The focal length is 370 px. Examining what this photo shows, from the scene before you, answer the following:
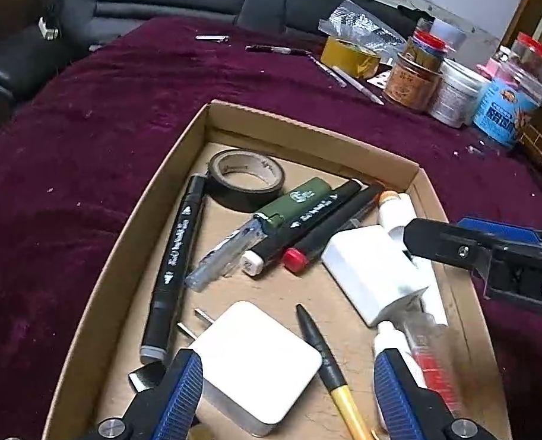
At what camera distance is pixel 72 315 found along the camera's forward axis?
0.162 metres

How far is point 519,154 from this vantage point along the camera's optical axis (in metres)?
0.575

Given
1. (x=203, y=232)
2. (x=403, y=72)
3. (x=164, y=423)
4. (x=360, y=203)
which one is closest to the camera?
(x=164, y=423)

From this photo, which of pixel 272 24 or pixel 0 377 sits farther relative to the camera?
pixel 272 24

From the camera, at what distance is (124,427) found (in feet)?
0.229

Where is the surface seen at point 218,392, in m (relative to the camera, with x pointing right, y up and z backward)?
(-0.022, -0.068, -0.133)

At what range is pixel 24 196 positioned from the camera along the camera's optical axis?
208 mm

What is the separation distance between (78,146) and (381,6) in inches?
64.12

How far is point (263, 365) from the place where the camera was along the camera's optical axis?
145 mm

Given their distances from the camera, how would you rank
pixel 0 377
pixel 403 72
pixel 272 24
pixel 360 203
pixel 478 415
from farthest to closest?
pixel 272 24, pixel 403 72, pixel 360 203, pixel 478 415, pixel 0 377

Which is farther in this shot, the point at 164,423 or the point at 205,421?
the point at 205,421

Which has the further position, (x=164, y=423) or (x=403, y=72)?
(x=403, y=72)

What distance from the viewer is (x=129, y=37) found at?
0.497m

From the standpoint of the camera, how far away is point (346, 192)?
0.279m

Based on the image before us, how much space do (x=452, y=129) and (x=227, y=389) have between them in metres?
0.591

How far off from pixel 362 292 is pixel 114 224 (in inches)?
6.17

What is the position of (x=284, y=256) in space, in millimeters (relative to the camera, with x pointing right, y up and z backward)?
(8, -22, -217)

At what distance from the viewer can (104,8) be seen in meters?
1.208

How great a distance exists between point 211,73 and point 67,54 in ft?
3.707

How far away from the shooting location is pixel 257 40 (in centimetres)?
63.0

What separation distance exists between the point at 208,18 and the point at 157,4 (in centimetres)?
22.3

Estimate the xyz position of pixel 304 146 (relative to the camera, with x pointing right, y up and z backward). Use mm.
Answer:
(28, 64, -312)

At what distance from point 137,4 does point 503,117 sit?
4.535 ft
